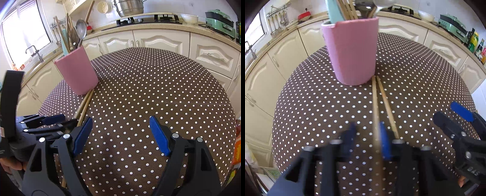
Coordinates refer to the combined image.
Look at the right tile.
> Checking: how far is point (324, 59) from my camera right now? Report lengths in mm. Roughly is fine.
approx. 225 mm
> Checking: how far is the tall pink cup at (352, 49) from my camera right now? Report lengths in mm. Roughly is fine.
approx. 115 mm
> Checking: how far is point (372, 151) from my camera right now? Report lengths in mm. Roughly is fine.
approx. 120 mm
